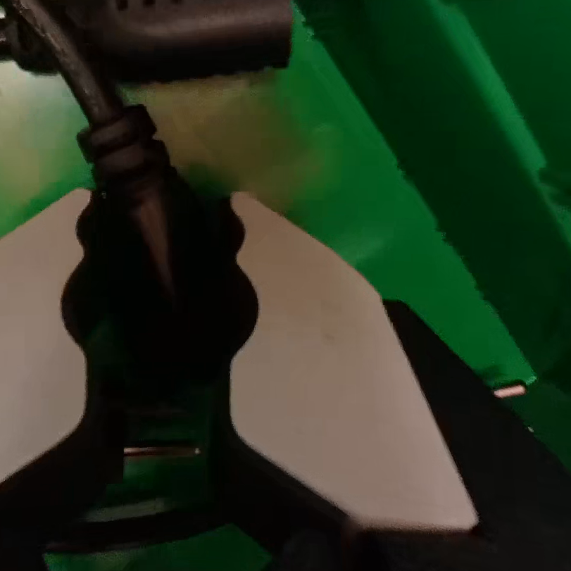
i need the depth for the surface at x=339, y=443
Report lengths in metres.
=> Maybe 0.074 m.
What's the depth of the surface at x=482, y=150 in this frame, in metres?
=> It's roughly 0.129 m from the lens.
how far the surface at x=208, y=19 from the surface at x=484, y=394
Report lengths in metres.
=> Roughly 0.083 m.
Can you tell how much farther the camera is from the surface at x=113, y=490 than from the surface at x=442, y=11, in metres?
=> 0.070 m.
